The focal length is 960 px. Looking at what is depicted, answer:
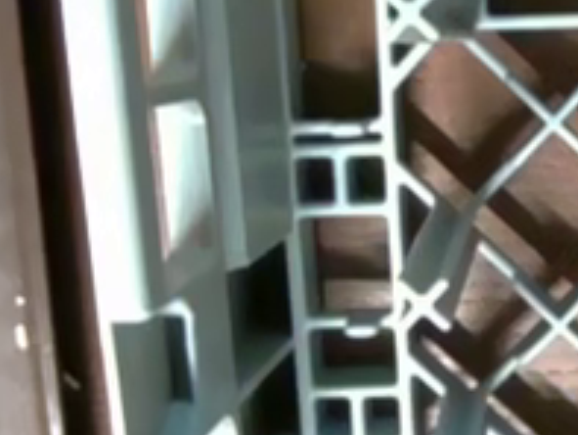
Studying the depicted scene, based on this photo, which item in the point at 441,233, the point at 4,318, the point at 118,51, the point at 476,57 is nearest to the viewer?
the point at 118,51

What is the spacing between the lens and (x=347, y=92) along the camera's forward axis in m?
0.262

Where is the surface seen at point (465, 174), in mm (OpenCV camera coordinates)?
(49, -12, 260)

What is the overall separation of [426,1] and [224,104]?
0.058 metres

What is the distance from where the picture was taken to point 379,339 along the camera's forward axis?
0.272 metres

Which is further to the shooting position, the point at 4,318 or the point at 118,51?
the point at 4,318

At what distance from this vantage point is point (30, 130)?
0.958ft

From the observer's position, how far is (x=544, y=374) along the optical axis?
10.55 inches

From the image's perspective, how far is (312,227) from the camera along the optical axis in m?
0.270

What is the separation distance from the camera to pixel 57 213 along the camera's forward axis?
11.61 inches

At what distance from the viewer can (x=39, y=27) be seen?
285mm

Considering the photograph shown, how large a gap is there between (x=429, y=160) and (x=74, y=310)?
4.49 inches

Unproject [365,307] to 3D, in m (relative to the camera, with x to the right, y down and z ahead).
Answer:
(0.022, 0.025, 0.273)

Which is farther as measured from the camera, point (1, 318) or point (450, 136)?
point (1, 318)

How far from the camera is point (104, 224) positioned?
0.601 feet

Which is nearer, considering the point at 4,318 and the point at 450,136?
the point at 450,136

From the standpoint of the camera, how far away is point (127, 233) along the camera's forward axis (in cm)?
18.3

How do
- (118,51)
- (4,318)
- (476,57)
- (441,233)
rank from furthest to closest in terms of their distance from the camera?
(4,318)
(476,57)
(441,233)
(118,51)

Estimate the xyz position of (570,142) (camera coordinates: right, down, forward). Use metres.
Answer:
(0.073, -0.020, 0.241)

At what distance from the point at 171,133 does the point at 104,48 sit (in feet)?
0.123

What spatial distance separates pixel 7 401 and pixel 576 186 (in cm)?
18.1

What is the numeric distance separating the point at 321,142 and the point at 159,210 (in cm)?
7.7

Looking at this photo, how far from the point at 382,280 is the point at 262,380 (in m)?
0.043
